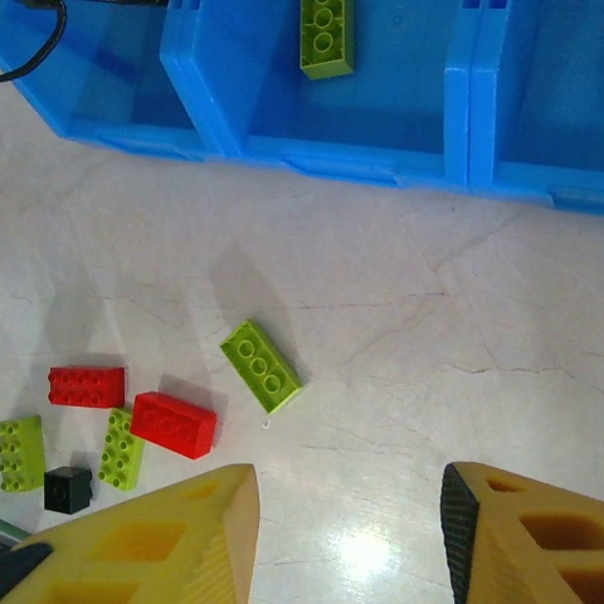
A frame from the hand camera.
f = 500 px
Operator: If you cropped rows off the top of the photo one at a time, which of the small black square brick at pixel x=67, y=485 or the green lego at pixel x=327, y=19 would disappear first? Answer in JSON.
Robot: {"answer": "the green lego"}
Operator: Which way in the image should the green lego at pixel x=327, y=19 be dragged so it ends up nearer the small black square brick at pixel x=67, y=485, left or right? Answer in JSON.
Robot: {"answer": "left"}
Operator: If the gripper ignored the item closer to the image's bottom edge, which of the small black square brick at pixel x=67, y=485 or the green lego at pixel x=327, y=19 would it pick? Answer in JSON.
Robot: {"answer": "the green lego"}
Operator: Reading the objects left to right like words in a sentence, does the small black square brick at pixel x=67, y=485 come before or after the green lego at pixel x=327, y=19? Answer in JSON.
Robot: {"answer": "before"}
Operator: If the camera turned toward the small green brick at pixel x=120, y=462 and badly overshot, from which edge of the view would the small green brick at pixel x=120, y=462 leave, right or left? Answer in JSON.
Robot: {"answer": "right"}
